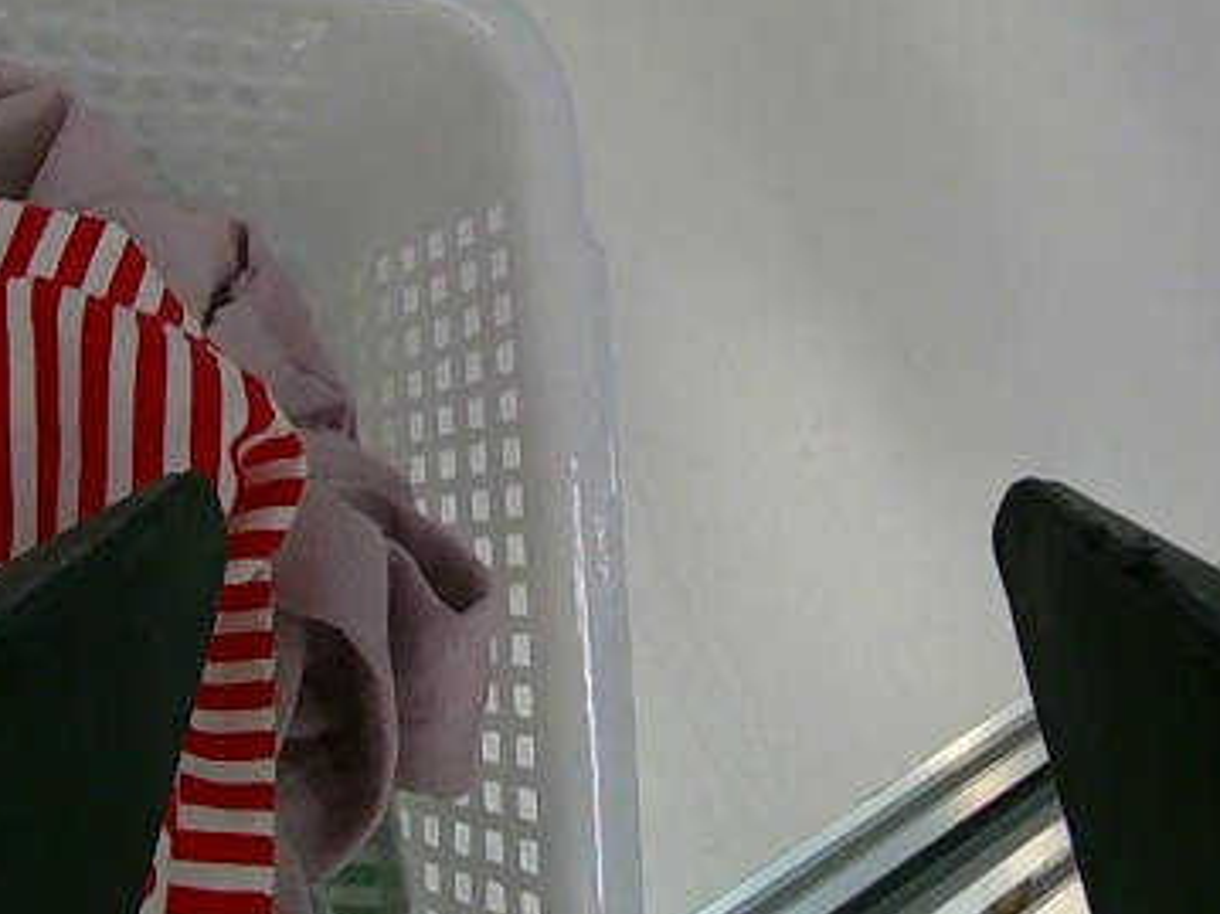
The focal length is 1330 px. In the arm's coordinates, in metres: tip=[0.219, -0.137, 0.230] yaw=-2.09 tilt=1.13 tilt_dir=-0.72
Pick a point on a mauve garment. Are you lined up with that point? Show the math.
Mauve garment: at (385, 603)
Spot straight below the gripper: (384, 551)
Offset right in the image ~ 0.000 m
Offset up in the image ~ -0.010 m
Image right, in the arm's axes = (cos(yaw), sin(yaw)) = (cos(-2.09), sin(-2.09)) = (-0.496, -0.868)
Image up, in the arm's axes = (-sin(yaw), cos(yaw)) = (0.868, -0.496)
Move = offset right * image right + offset up * image up = 0.000 * (-0.496, -0.868) + (-0.010) * (0.868, -0.496) = (-0.009, 0.005) m
Target = tip + move = (0.219, -0.137) + (-0.009, 0.005) = (0.210, -0.132) m
Distance to move = sqrt((-0.009)**2 + 0.005**2) = 0.010 m
Lined up (within 0.02 m)? 0.010 < 0.02, so yes
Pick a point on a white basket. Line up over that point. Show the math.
White basket: at (341, 93)
Spot straight below the gripper: (384, 551)
Offset right in the image ~ -0.011 m
Offset up in the image ~ 0.102 m
Image right, in the arm's axes = (cos(yaw), sin(yaw)) = (cos(-2.09), sin(-2.09)) = (-0.496, -0.868)
Image up, in the arm's axes = (-sin(yaw), cos(yaw)) = (0.868, -0.496)
Move = offset right * image right + offset up * image up = -0.011 * (-0.496, -0.868) + 0.102 * (0.868, -0.496) = (0.094, -0.041) m
Target = tip + move = (0.219, -0.137) + (0.094, -0.041) = (0.313, -0.178) m
Distance to move = sqrt(0.094**2 + (-0.041)**2) = 0.103 m
Lined up before moving (within 0.02 m)? 0.103 >= 0.02, so no
